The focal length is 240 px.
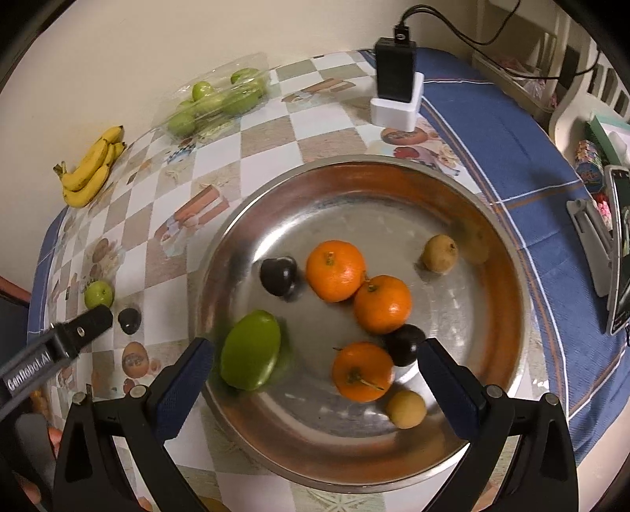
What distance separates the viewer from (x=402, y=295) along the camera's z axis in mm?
129

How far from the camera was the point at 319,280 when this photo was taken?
0.477ft

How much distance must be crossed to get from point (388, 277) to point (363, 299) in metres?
0.020

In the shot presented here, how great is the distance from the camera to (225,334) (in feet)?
0.531

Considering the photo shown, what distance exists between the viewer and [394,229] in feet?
0.583

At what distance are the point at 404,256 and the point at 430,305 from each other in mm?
40

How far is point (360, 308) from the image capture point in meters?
0.138

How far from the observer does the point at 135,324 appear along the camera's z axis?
0.185 m

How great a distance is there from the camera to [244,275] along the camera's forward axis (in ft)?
0.598

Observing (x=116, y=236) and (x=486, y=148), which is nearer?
(x=486, y=148)

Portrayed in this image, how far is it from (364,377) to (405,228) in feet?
0.375

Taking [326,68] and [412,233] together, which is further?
[326,68]

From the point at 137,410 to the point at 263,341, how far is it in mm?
97

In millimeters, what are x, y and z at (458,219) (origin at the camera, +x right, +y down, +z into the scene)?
(105, -28, 154)

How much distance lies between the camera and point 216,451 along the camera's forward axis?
13.5 centimetres

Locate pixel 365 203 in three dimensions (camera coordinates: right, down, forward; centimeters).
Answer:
(4.0, -4.2, 18.8)

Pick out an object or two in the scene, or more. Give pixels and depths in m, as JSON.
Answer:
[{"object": "blurred green fruit", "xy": [252, 350], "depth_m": 0.137}, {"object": "round metal plate", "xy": [394, 205], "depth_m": 0.181}, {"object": "white stand", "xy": [392, 114], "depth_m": 0.210}]
